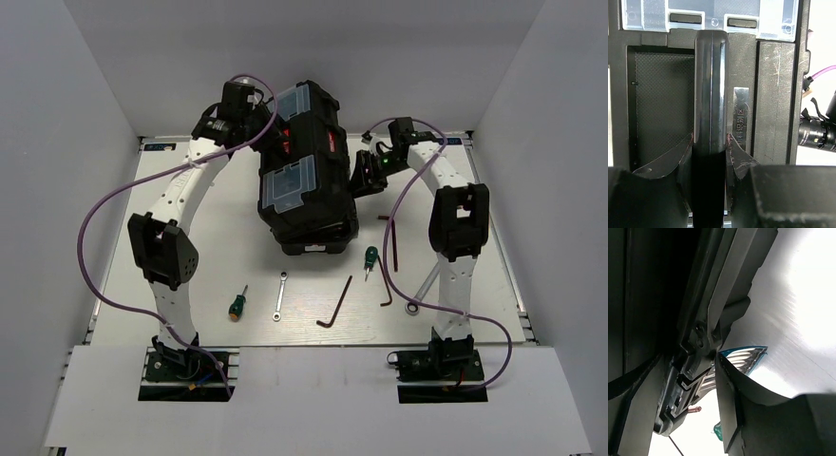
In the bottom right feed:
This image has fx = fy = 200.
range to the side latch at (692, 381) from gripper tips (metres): 0.017
